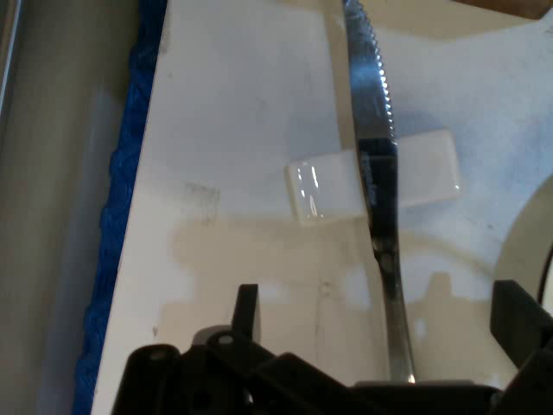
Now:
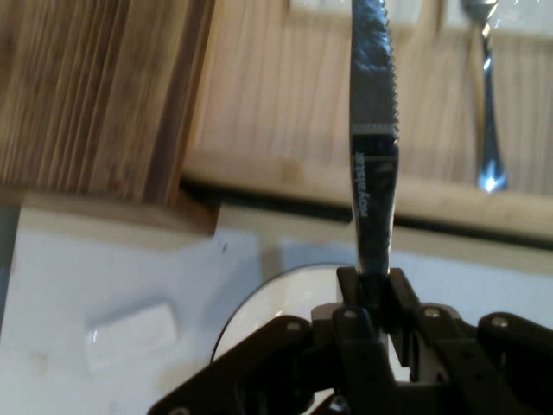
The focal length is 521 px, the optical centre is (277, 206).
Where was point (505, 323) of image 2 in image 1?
out of view
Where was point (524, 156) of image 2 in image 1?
out of view
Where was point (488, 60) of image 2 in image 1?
out of view
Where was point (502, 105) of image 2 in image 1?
out of view
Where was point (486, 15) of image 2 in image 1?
out of view
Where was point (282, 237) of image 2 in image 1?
out of view
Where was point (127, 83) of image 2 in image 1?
out of view
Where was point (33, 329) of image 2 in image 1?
[199, 148]
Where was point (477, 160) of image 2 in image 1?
out of view
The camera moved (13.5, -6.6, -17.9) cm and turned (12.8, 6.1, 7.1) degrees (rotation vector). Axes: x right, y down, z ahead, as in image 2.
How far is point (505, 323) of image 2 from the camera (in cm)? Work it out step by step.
Match in image 1: out of view, so can't triangulate
Depth ≈ 13.5 cm
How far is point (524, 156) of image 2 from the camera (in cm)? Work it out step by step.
Match in image 1: out of view, so can't triangulate
Depth ≈ 40.9 cm
